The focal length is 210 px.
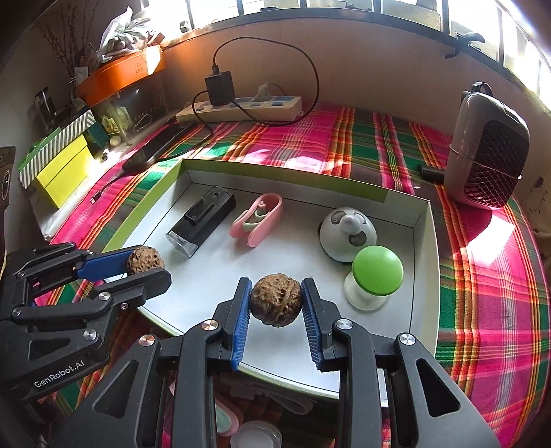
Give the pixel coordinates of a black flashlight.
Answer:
[203,219]

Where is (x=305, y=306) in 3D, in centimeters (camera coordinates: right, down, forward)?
(1.6, 3.8, 10.2)

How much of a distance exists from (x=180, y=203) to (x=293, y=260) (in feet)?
0.445

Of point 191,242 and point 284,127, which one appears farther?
point 284,127

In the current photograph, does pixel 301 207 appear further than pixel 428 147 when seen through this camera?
No

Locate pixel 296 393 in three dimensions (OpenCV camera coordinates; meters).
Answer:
(0.012, 0.091, 0.093)

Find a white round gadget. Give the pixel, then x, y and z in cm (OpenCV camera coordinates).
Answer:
(346, 231), at (5.1, 0.0, 14.4)

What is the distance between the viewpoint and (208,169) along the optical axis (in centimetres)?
20.2

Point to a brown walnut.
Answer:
(145, 259)

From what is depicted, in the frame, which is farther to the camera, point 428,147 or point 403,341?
point 428,147

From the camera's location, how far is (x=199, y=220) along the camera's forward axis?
0.537 ft

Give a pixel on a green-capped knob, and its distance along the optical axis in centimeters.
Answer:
[377, 272], 11.0 centimeters

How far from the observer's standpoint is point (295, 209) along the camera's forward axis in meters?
0.187

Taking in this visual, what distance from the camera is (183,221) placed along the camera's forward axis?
163 mm

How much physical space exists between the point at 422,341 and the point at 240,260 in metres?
0.140

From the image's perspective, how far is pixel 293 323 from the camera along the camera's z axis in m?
0.128

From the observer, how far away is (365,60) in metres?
0.271

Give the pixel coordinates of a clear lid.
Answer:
[255,437]

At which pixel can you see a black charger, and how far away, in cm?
(220, 88), 32.2 cm

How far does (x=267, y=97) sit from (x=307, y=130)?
0.122 meters

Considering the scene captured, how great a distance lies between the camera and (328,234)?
0.500ft

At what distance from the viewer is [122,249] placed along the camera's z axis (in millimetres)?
125

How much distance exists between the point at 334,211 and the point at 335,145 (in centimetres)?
14.5
